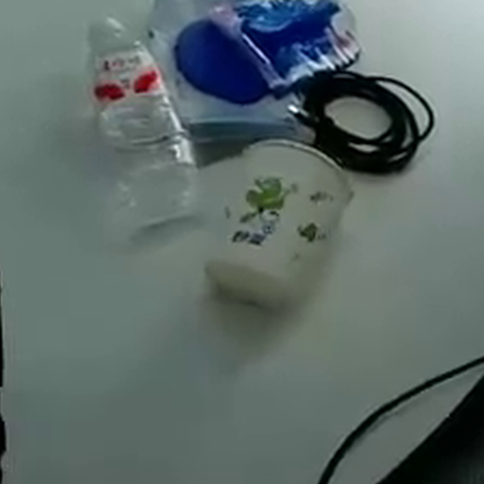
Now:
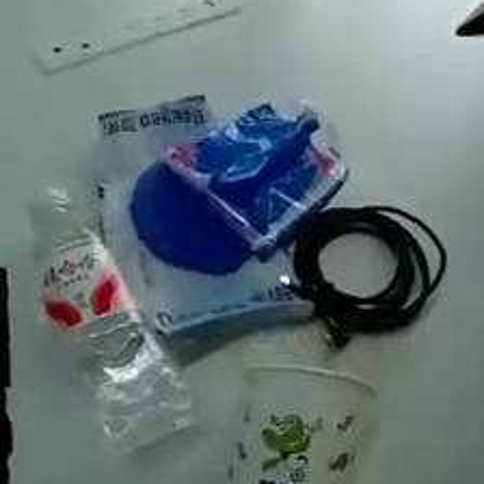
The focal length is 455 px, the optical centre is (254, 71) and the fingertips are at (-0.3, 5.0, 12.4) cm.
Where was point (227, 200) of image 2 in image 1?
[253, 41]
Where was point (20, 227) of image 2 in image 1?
[78, 56]
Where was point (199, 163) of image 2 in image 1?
[236, 15]
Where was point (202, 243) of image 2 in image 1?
[229, 78]
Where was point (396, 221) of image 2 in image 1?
[394, 92]
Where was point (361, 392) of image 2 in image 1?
[338, 181]
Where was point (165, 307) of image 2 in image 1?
[192, 114]
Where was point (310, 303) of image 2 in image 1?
[312, 132]
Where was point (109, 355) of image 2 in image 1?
[138, 140]
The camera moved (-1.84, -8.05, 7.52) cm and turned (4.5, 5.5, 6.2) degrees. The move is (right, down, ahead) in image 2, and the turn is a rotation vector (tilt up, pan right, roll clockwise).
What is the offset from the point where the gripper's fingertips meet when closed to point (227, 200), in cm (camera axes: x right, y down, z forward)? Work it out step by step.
Match in image 1: (253, 41)
Lens distortion: small
Without the rotation = (253, 41) rotated by (-4.5, -5.5, -6.2) degrees = (208, 79)
Shift in y = 79 − 200 = -121 px
Pixels from centre = 79 − 71 = 8 px
Depth = (focal length × move down − pixels from centre × move ahead) / shift = (455 × (-8.05) − 8 × 7.52) / (-121) = (-3662.75 − 60.16) / (-121) = -3722.91 / (-121) = 30.8 cm
Right of the camera ≈ -1.9 cm
Down from the camera ≈ 8.9 cm
From the fingertips = (right, down, depth) − fingertips = (-1.9, 8.9, 30.8) − (-0.3, 5.0, 12.4) = (-1.6, 3.9, 18.4) cm
Between the fingers? no
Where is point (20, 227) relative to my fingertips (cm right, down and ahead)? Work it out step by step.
Match in image 1: (78, 56)
Lens distortion: too large to triangulate
Estimated depth ≈ 29.3 cm
Right of the camera ≈ -17.5 cm
Down from the camera ≈ 11.7 cm
From the fingertips = (right, down, depth) − fingertips = (-17.5, 11.7, 29.3) − (-0.3, 5.0, 12.4) = (-17.2, 6.7, 16.9) cm
Between the fingers? no
